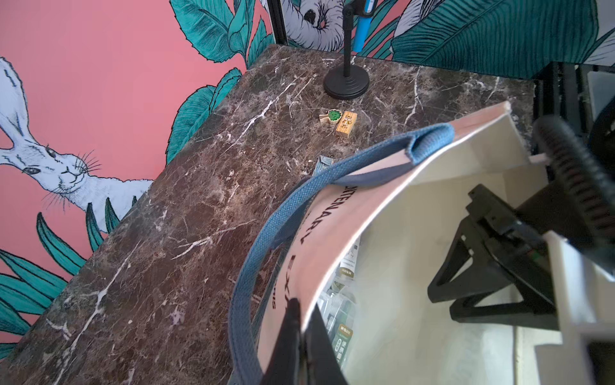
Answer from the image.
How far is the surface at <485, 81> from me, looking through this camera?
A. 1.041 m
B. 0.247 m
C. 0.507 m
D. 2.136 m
C

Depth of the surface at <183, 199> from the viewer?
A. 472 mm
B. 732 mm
A

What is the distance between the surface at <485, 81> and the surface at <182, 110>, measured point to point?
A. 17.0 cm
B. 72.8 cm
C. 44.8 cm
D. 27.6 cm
B

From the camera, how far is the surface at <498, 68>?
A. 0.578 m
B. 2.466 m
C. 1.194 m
A

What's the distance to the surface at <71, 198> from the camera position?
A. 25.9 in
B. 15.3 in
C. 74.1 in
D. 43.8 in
B

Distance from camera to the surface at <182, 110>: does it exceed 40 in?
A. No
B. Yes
A

